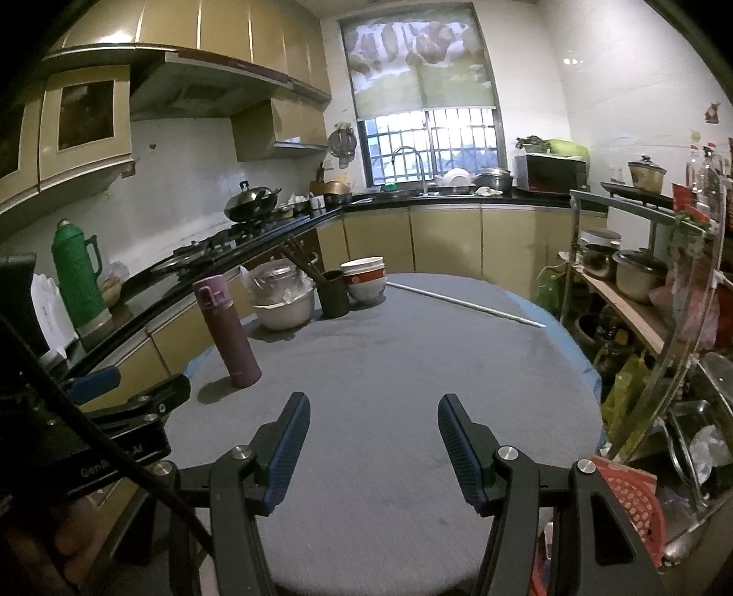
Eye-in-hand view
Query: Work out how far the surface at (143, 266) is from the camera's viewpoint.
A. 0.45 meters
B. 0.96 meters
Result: B.
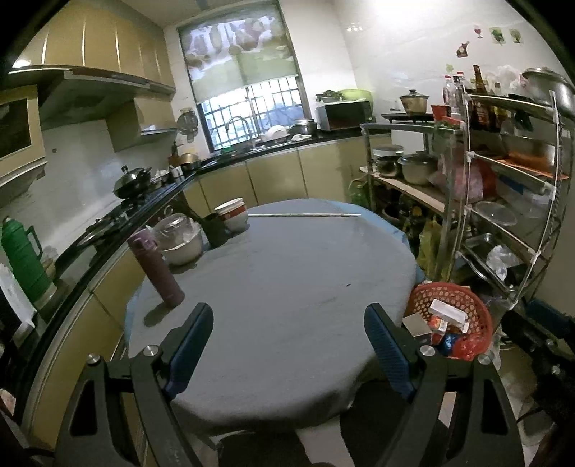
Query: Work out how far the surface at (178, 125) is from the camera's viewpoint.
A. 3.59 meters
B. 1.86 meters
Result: B.
